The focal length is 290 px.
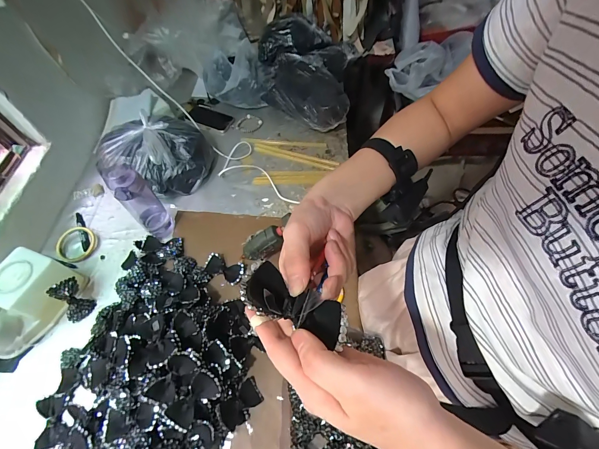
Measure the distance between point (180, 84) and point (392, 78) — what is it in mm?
777

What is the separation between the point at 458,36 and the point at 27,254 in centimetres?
148.5

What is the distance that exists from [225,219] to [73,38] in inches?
23.03

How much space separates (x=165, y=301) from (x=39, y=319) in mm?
275

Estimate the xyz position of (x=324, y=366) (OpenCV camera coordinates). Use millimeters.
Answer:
(16, 91, 188)

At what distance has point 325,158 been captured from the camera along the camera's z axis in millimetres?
892

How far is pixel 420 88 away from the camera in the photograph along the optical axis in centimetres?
110.7

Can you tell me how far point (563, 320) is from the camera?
219 mm

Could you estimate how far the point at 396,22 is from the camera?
1253 millimetres

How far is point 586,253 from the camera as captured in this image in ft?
0.654

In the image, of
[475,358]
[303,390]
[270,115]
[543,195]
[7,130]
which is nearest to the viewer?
[303,390]

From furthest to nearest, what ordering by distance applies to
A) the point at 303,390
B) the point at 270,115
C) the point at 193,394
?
the point at 270,115 → the point at 193,394 → the point at 303,390

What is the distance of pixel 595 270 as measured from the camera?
0.635 feet

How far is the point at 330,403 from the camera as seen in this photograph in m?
0.182

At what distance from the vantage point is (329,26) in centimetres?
103.6

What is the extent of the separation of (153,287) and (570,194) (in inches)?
27.05

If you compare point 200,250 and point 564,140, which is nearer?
point 564,140

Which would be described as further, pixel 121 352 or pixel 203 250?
pixel 203 250

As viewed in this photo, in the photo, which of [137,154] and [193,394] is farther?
[137,154]

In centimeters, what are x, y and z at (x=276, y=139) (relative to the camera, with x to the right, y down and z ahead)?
(-7.2, -27.1, 93.9)

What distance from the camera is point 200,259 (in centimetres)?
72.6

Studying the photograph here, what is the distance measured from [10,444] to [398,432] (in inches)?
29.12

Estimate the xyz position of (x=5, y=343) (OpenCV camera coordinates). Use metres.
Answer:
(-0.587, 0.238, 0.586)
